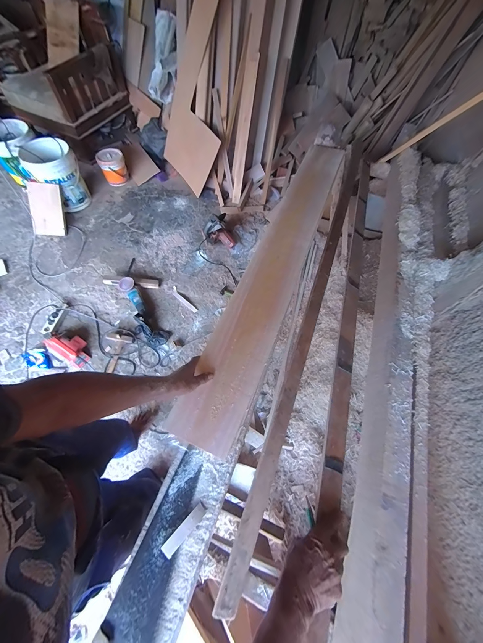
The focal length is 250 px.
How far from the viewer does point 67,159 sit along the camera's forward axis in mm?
1650

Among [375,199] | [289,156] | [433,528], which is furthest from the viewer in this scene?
[289,156]

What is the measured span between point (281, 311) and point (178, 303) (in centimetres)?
98.1

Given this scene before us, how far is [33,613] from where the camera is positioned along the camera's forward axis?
0.611 ft

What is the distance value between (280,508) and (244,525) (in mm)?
583

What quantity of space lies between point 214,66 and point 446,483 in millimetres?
2572

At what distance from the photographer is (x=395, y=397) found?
64.8 cm

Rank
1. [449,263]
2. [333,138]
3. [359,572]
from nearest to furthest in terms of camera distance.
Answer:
[359,572] < [449,263] < [333,138]

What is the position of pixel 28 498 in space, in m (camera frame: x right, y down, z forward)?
(-0.226, 0.188, 0.262)

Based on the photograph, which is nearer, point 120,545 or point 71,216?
point 120,545

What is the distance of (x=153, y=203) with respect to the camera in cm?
195.3

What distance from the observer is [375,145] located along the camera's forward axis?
1.74 meters

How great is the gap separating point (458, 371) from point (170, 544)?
920 mm

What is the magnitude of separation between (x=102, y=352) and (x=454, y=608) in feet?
5.29

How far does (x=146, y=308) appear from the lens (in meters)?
1.52

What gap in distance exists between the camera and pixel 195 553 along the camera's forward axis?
49.8 centimetres

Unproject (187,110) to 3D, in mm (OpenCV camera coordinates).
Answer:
(-414, -1619, 1908)

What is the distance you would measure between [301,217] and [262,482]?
89.0 cm

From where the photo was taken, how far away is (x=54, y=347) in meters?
1.33

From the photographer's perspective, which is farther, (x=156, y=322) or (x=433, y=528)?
(x=156, y=322)

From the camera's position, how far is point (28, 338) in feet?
4.62

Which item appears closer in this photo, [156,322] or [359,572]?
[359,572]

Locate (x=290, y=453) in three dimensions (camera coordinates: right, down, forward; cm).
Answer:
(22.3, 60.0, 112.2)
